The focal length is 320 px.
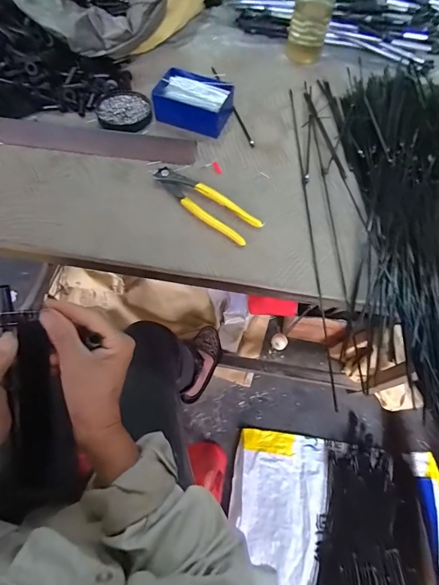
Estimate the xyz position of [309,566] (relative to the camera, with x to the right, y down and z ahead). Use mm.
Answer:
(249, 746, 933)

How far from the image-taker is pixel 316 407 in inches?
42.61

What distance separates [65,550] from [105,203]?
0.365 metres

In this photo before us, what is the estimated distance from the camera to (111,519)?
0.294 metres

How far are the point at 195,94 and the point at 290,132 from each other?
0.534ft

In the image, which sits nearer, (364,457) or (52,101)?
(52,101)

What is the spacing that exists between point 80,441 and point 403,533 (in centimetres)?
105.3

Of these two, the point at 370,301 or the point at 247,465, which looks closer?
the point at 370,301

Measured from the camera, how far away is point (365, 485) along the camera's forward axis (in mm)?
1010

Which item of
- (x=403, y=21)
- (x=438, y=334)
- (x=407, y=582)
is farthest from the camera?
(x=407, y=582)

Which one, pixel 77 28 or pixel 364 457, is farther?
pixel 364 457

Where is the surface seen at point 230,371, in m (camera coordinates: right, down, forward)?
(0.039, 0.263, 1.119)

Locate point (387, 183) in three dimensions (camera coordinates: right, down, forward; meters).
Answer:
(0.237, -0.154, 0.431)

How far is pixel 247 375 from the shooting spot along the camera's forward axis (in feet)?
3.667

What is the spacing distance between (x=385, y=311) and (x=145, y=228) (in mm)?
314

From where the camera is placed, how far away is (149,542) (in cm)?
28.2

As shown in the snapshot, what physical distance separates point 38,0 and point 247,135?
0.375 meters

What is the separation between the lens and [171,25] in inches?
22.85

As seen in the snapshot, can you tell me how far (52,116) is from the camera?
509mm

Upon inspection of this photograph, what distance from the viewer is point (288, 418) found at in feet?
3.554

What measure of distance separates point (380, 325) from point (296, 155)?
0.281 meters

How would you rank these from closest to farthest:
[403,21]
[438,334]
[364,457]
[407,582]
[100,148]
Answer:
1. [438,334]
2. [100,148]
3. [403,21]
4. [407,582]
5. [364,457]

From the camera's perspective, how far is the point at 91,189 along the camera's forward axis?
17.87 inches
